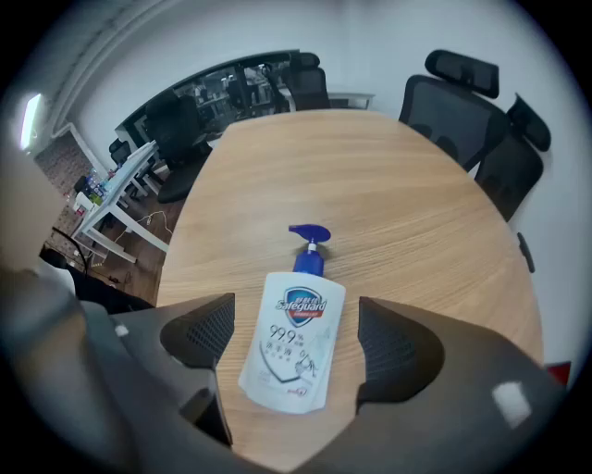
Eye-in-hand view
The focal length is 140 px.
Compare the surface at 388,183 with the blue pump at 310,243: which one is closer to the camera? the blue pump at 310,243
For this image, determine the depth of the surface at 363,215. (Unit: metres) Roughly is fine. 0.17 m
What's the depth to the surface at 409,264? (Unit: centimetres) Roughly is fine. 13 cm
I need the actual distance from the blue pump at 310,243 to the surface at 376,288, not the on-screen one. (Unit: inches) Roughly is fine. 3 in
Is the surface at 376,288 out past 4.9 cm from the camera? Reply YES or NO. YES
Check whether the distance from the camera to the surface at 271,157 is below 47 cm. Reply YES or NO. YES
